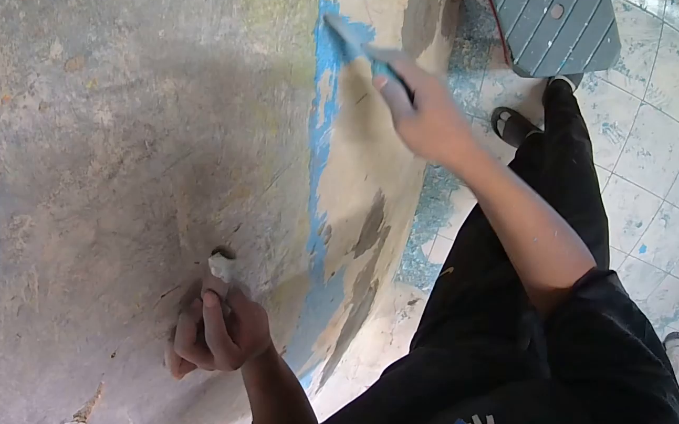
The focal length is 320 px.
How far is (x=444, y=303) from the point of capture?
0.586 meters

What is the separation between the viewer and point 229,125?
0.827 feet

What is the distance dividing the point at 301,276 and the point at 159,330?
28.0 cm

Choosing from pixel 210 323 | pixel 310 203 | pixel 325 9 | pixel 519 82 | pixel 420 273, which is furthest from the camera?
pixel 420 273

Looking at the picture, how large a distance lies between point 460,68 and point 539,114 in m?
0.329

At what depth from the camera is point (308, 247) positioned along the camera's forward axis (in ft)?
1.637

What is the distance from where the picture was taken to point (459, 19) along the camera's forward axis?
0.885 meters

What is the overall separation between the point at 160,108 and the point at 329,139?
26.3cm

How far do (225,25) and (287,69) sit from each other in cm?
9.5

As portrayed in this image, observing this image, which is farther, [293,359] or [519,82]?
[519,82]

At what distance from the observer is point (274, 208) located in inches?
14.39

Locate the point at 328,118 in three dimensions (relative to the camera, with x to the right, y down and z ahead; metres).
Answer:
(-0.014, -0.118, 0.399)

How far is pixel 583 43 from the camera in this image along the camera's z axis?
438mm

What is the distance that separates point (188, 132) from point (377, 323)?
5.044 ft

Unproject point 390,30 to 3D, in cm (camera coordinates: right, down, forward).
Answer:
(8.7, -29.7, 46.7)

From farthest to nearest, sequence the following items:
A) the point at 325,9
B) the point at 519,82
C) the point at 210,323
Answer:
the point at 519,82 → the point at 325,9 → the point at 210,323

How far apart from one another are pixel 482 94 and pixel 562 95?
1.017 ft

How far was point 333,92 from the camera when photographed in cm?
38.6

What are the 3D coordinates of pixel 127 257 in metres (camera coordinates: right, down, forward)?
(-0.155, 0.037, 0.199)

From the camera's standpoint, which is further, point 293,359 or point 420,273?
point 420,273

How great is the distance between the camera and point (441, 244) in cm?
149.3

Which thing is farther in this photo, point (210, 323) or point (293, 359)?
point (293, 359)

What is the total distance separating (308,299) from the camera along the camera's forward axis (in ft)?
1.939
